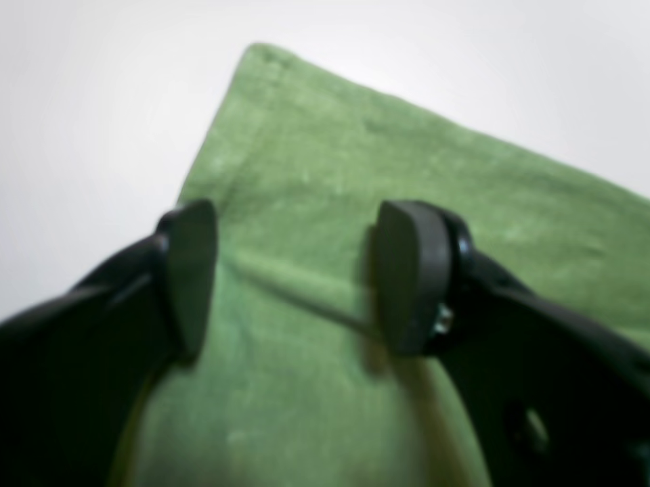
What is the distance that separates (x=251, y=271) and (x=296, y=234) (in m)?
0.021

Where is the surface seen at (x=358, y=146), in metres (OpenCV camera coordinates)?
(0.012, -0.037, 0.142)

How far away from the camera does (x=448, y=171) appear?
145 mm

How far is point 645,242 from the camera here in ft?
0.490

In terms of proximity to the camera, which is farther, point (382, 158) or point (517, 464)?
point (382, 158)

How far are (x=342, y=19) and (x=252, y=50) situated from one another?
0.132 feet

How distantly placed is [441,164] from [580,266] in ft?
0.220

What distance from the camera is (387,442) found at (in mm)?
117

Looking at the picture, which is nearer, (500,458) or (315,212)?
(500,458)

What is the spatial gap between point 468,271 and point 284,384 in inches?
2.65

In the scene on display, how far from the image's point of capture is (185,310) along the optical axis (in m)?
0.087

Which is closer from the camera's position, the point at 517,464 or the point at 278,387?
the point at 517,464

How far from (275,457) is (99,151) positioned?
117 millimetres

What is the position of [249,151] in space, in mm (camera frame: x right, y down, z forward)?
(-27, -33, 132)

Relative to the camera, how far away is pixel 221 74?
0.456 ft

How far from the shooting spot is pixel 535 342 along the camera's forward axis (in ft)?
0.221

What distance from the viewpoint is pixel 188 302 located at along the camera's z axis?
8.9cm

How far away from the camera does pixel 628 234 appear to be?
15.0cm

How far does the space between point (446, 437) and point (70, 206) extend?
0.469 ft

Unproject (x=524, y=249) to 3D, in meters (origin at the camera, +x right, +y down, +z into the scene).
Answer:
(0.077, 0.002, 0.147)

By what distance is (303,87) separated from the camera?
0.142 m
